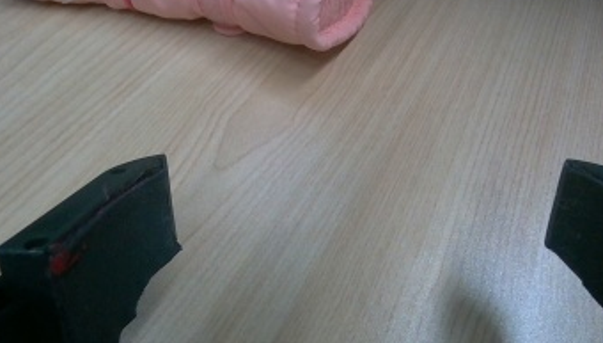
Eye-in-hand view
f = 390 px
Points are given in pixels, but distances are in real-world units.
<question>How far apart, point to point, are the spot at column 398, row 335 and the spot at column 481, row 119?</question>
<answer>About 0.089m</answer>
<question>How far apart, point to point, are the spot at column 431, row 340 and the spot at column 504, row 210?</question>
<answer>About 0.050m</answer>
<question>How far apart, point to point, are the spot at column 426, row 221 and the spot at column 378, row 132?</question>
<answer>About 0.040m</answer>
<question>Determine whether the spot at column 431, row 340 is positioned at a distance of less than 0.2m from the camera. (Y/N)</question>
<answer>Y</answer>
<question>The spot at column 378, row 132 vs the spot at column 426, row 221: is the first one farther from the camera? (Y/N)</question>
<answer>Y</answer>
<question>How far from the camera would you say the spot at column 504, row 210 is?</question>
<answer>About 0.125m</answer>
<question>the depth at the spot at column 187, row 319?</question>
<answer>About 0.111m</answer>
